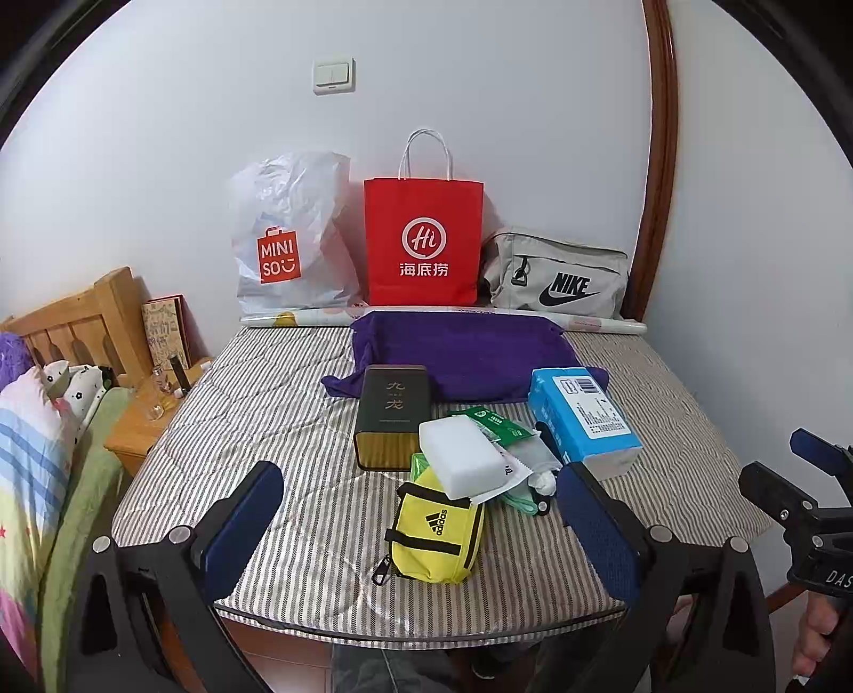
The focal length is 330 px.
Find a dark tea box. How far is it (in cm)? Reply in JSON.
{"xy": [393, 413], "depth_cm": 33.6}
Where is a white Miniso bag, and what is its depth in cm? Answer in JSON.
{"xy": [288, 240], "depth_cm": 52.7}
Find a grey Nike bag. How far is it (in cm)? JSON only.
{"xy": [557, 280], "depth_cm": 62.3}
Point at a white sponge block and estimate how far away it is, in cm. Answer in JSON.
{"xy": [461, 459], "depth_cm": 25.9}
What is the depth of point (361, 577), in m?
0.247
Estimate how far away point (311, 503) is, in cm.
30.8
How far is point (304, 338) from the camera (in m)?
0.585
